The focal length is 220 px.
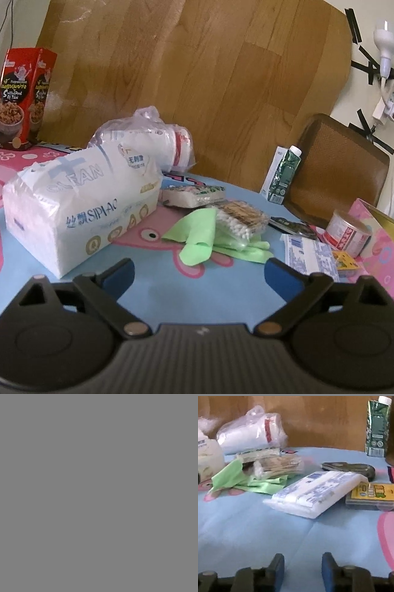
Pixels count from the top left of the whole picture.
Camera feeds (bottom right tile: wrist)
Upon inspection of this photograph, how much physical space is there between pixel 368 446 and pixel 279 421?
0.671 ft

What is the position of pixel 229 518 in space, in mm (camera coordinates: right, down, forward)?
(-75, 27, 236)

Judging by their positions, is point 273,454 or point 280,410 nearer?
point 273,454

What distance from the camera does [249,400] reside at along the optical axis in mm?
582

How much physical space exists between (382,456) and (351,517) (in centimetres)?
26.2

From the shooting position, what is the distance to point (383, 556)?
0.529 feet

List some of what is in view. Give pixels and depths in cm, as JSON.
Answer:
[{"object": "flat wipes pack", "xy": [316, 493], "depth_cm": 23.9}, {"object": "yellow case", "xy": [384, 495], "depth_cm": 23.2}, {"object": "bagged white roll", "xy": [252, 432], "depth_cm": 47.2}, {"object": "green carton", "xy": [378, 427], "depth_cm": 40.9}, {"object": "green cloth", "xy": [246, 480], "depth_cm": 32.0}]

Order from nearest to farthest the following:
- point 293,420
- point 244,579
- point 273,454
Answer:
1. point 244,579
2. point 273,454
3. point 293,420

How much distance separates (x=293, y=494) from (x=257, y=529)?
0.190 feet

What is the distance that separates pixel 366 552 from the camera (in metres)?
0.169

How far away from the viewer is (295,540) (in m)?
0.193

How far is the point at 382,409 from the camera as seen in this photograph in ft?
1.293

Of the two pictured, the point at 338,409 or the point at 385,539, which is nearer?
the point at 385,539

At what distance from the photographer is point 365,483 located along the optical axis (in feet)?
0.875

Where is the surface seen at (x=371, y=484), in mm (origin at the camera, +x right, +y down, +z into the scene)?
(94, -13, 263)

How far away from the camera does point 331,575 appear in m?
0.094

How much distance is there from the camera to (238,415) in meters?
0.618

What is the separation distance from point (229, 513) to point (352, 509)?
0.455 ft
